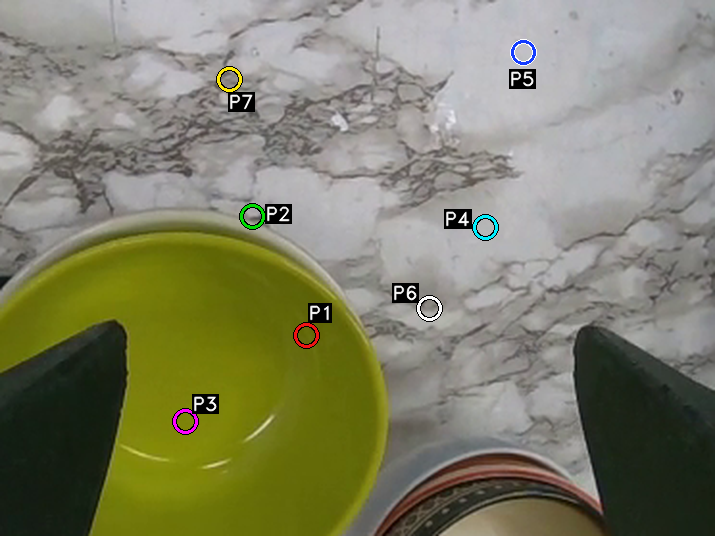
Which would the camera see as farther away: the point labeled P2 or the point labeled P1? The point labeled P2.
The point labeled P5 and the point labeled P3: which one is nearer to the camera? The point labeled P3.
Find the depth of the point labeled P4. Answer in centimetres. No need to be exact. 36cm.
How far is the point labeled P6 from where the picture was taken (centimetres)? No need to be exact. 35cm.
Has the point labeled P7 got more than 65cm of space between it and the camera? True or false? False.
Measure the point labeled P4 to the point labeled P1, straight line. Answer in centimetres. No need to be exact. 15cm.
